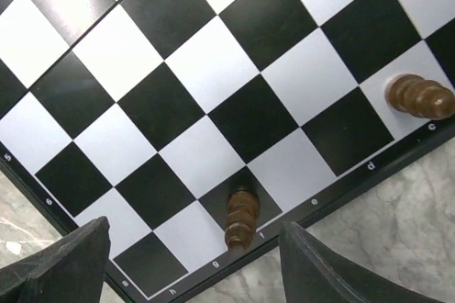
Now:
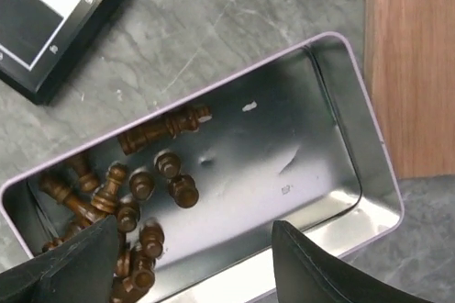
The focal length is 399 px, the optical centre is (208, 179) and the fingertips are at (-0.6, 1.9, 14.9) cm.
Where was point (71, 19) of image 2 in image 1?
[194, 275]
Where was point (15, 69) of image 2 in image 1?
[135, 295]
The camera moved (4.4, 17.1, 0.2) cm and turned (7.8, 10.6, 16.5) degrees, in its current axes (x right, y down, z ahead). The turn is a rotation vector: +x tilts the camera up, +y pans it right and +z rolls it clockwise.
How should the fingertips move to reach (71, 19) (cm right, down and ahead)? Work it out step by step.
Match in image 1: (194, 275)
Lens distortion: small
Without the rotation = (194, 275) rotated by (-7.8, -10.6, -16.5) degrees = (156, 347)
Disparity in y = 347 - 19 = 328 px
Pixels from centre = 347 - 179 = 168 px
Depth = (focal length * move down - pixels from centre * move ahead) / disparity = (399 * 17.1 - 168 * 0.2) / 328 = (6822.9 - 33.6) / 328 = 6789.3 / 328 = 20.7 cm
Right of the camera = (x - centre x) * depth / focal length = (71 - 208) * 20.7 / 399 = -7.1 cm
Down from the camera = (y - centre y) * depth / focal length = (19 - 179) * 20.7 / 399 = -8.3 cm
Offset = (right, down, depth) - fingertips = (-7.1, -8.3, 20.7) - (-0.6, 1.9, 14.9) = (-6.5, -10.2, 5.8) cm
Between the fingers? no
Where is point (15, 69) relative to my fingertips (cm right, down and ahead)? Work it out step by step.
Match in image 1: (135, 295)
Lens distortion: small
Without the rotation = (135, 295) rotated by (-7.8, -10.6, -16.5) degrees = (99, 392)
Disparity in y = 392 - 69 = 323 px
Pixels from centre = 392 - 179 = 213 px
Depth = (focal length * move down - pixels from centre * move ahead) / disparity = (399 * 17.1 - 213 * 0.2) / 323 = (6822.9 - 42.6) / 323 = 6780.3 / 323 = 21.0 cm
Right of the camera = (x - centre x) * depth / focal length = (15 - 208) * 21.0 / 399 = -10.2 cm
Down from the camera = (y - centre y) * depth / focal length = (69 - 179) * 21.0 / 399 = -5.8 cm
Offset = (right, down, depth) - fingertips = (-10.2, -5.8, 21.0) - (-0.6, 1.9, 14.9) = (-9.6, -7.7, 6.1) cm
Between the fingers? no
